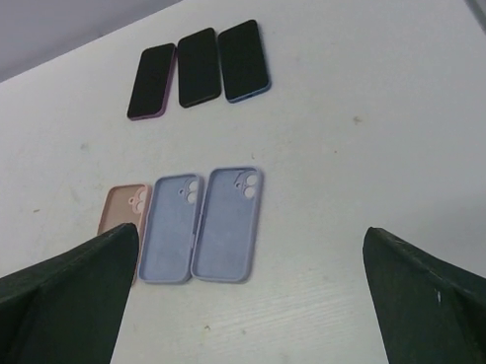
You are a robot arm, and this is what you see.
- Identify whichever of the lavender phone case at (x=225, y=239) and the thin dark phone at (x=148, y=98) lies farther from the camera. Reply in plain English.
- My answer is the thin dark phone.
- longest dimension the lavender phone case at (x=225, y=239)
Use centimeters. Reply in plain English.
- Estimated 14.8 centimetres.
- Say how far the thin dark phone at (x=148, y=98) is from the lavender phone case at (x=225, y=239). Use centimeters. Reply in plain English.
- About 29.3 centimetres.
